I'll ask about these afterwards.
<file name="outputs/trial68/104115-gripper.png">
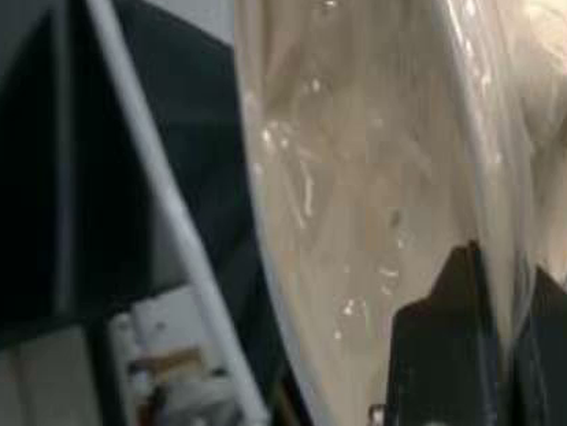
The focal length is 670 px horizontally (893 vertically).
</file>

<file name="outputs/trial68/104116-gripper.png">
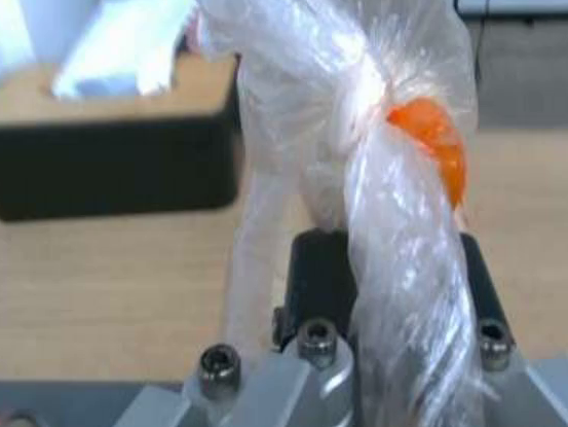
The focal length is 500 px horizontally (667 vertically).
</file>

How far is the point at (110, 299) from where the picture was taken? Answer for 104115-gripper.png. 1.20 m.
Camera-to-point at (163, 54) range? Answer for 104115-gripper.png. 1.31 m.
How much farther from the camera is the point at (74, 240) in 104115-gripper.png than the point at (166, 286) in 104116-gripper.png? 0.72 m.
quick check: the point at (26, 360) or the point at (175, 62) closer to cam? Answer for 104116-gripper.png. The point at (26, 360).
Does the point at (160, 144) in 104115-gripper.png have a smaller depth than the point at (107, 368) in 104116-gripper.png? Nope.
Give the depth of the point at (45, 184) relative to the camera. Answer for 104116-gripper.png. 0.46 m.
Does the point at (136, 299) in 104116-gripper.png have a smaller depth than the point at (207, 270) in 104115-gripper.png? Yep.
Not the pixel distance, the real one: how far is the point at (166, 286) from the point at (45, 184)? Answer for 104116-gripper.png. 0.14 m.
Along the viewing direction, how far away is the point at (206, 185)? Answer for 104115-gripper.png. 1.31 m.
